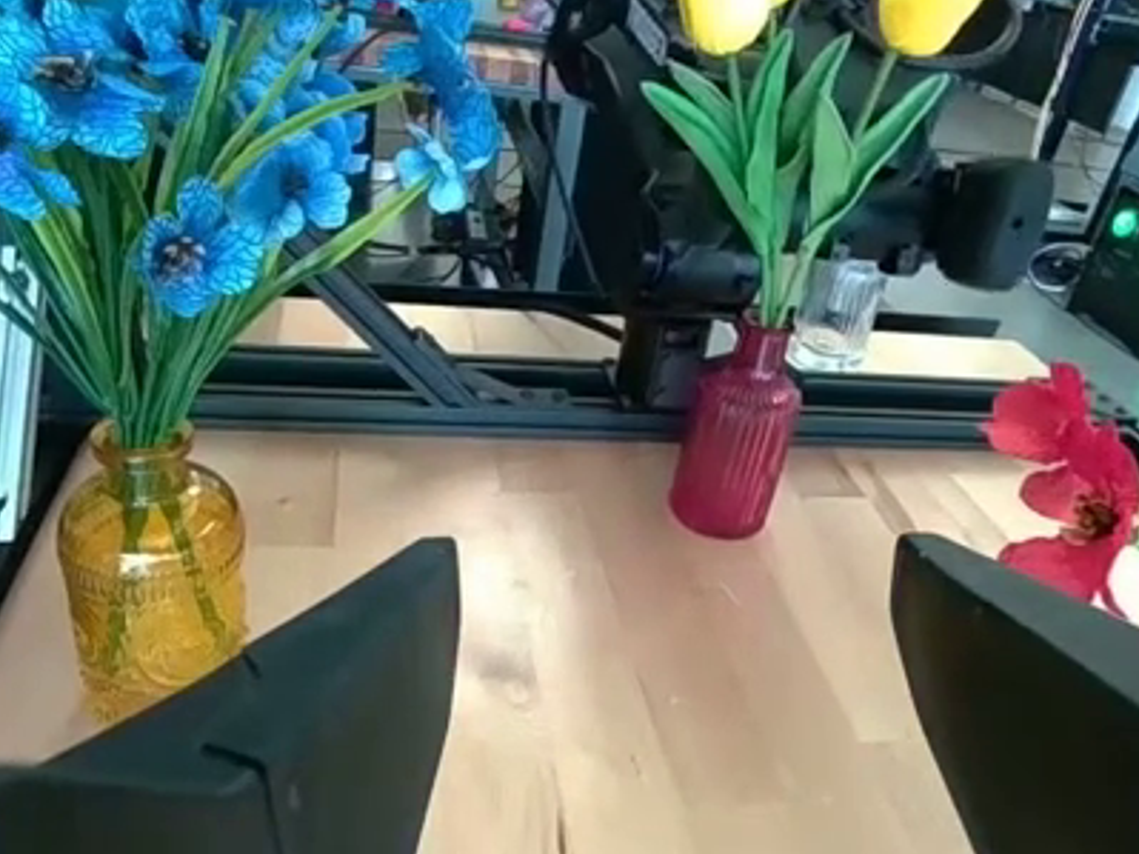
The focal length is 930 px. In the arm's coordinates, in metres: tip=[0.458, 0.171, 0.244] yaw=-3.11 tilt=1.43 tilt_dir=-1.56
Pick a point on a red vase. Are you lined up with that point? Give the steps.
Red vase: at (732, 438)
Where the gripper would land if it went straight down: below the picture
Error right in the picture ≈ 0.093 m
Error up in the picture ≈ 0.357 m
Picture right, in the arm's axes = (cos(yaw), sin(yaw)) = (cos(-3.11), sin(-3.11)) = (-1.000, -0.032)
Picture up, in the arm's axes = (-sin(yaw), cos(yaw)) = (0.032, -1.000)
Move = error right · picture right + error up · picture up = 0.093 · (-1.000, -0.032) + 0.357 · (0.032, -1.000) = (-0.082, -0.360) m
Target = tip + move = (0.458, 0.171) + (-0.082, -0.360) = (0.376, -0.189) m
Distance to move = √((-0.082)² + (-0.360)²) = 0.369 m
Lined up (within 0.02 m)? 0.369 ≥ 0.02, so no
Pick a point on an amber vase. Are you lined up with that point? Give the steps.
Amber vase: at (158, 575)
Where the gripper would land if it went straight down: below the picture
Error right in the picture ≈ -0.147 m
Error up in the picture ≈ 0.186 m
Picture right, in the arm's axes = (cos(yaw), sin(yaw)) = (cos(-3.11), sin(-3.11)) = (-1.000, -0.032)
Picture up, in the arm's axes = (-sin(yaw), cos(yaw)) = (0.032, -1.000)
Move = error right · picture right + error up · picture up = -0.147 · (-1.000, -0.032) + 0.186 · (0.032, -1.000) = (0.153, -0.181) m
Target = tip + move = (0.458, 0.171) + (0.153, -0.181) = (0.611, -0.010) m
Distance to move = √(0.153² + (-0.181)²) = 0.237 m
Lined up (within 0.02 m)? 0.237 ≥ 0.02, so no
